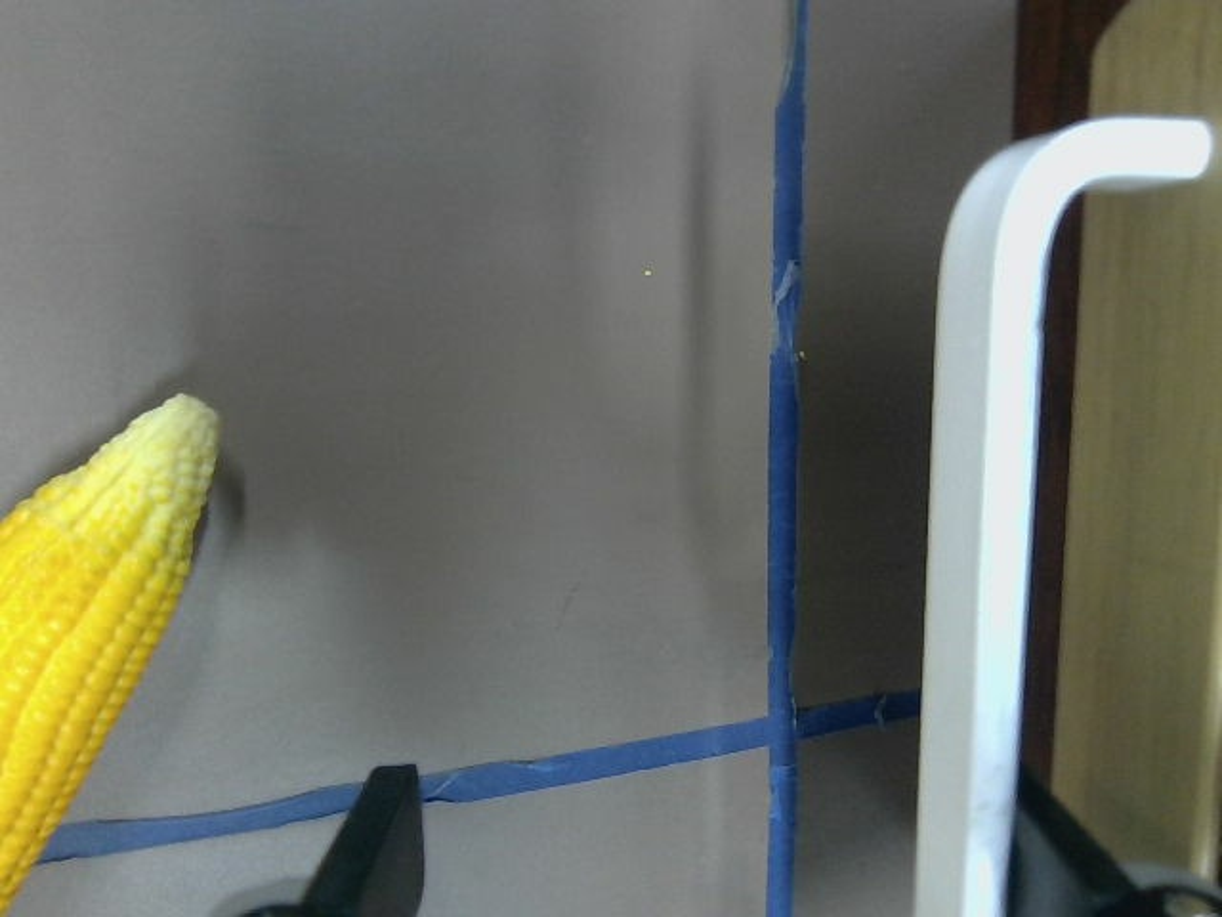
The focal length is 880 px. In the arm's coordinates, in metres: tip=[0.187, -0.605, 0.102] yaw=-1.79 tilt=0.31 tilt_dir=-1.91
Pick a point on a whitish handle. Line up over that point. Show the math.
Whitish handle: at (974, 574)
Spot straight below the gripper: (546, 607)
Error right in the picture ≈ 0.031 m
Error up in the picture ≈ 0.045 m
Picture right, in the arm's axes = (cos(yaw), sin(yaw)) = (cos(-1.79), sin(-1.79)) = (-0.217, -0.976)
Picture up, in the arm's axes = (-sin(yaw), cos(yaw)) = (0.976, -0.217)
Move = error right * picture right + error up * picture up = 0.031 * (-0.217, -0.976) + 0.045 * (0.976, -0.217) = (0.037, -0.040) m
Goal = tip + move = (0.187, -0.605) + (0.037, -0.040) = (0.224, -0.645) m
Length of the move = sqrt(0.037^2 + (-0.040)^2) = 0.054 m
Lined up already (within 0.02 m)? 0.054 >= 0.02, so no
